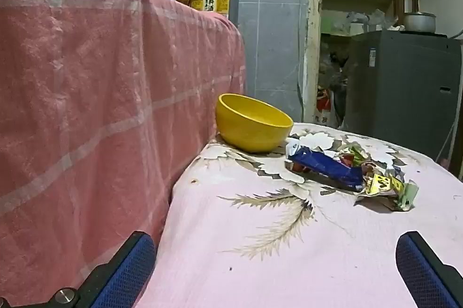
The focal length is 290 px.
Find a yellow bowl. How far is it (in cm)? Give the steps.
Position in the image: (251, 125)
Opposite edges: (216, 111), (284, 138)
Size in the image = √((284 - 216)² + (138 - 111)²) = 73 px
Physical size ≈ 12.1 cm
Depth = focal length · physical size / size in the image = 290 · 12.1 / 73 = 48.1 cm
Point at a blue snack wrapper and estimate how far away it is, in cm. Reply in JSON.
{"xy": [316, 160], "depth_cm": 40.9}
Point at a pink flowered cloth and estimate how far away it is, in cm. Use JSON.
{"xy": [58, 91], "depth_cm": 14.1}
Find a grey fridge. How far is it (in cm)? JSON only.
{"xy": [405, 78], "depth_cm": 125.6}
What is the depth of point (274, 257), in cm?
24.8
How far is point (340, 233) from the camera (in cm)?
28.3
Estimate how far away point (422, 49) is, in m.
1.214
